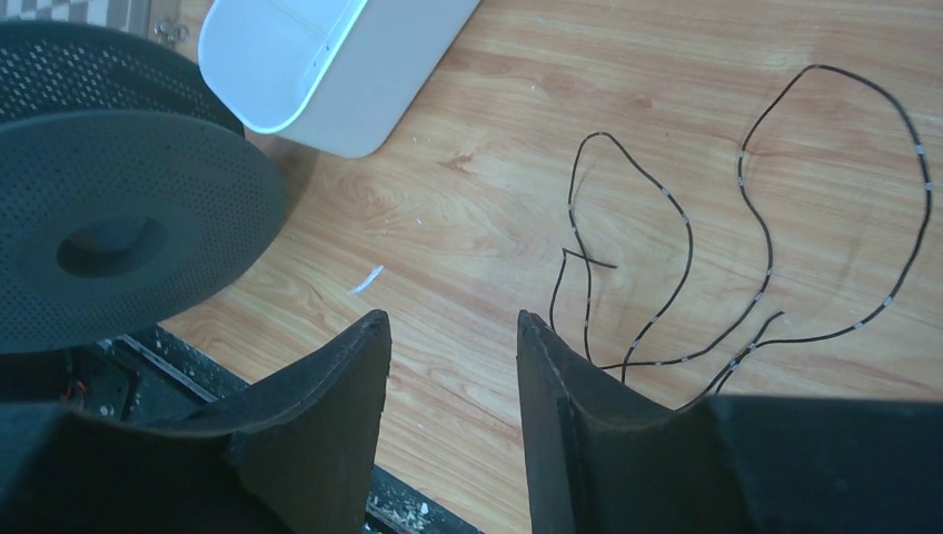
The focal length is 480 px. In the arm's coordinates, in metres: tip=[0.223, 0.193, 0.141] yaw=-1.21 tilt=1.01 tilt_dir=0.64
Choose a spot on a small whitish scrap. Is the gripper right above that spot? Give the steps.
Small whitish scrap: pixel (375, 273)
Going straight down, the gripper lands at: (551, 311)
Offset right in the picture ≈ -0.119 m
Offset up in the picture ≈ 0.024 m
Picture right, in the arm's axes = (cos(yaw), sin(yaw)) = (cos(-1.21), sin(-1.21)) = (0.353, -0.936)
Picture up, in the arm's axes = (-sin(yaw), cos(yaw)) = (0.936, 0.353)
Move = offset right × picture right + offset up × picture up = -0.119 × (0.353, -0.936) + 0.024 × (0.936, 0.353) = (-0.020, 0.120) m
Target = tip + move = (0.223, 0.193) + (-0.020, 0.120) = (0.203, 0.313) m
Length of the move = √((-0.020)² + 0.120²) = 0.122 m
Lined up (within 0.02 m)? 0.122 ≥ 0.02, so no
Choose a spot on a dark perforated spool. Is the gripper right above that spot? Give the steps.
Dark perforated spool: pixel (126, 147)
Going straight down, the gripper lands at: (551, 311)
Offset right in the picture ≈ -0.171 m
Offset up in the picture ≈ 0.079 m
Picture right, in the arm's axes = (cos(yaw), sin(yaw)) = (cos(-1.21), sin(-1.21)) = (0.353, -0.936)
Picture up, in the arm's axes = (-sin(yaw), cos(yaw)) = (0.936, 0.353)
Move = offset right × picture right + offset up × picture up = -0.171 × (0.353, -0.936) + 0.079 × (0.936, 0.353) = (0.014, 0.188) m
Target = tip + move = (0.223, 0.193) + (0.014, 0.188) = (0.237, 0.381) m
Length of the move = √(0.014² + 0.188²) = 0.189 m
Lined up (within 0.02 m)? 0.189 ≥ 0.02, so no
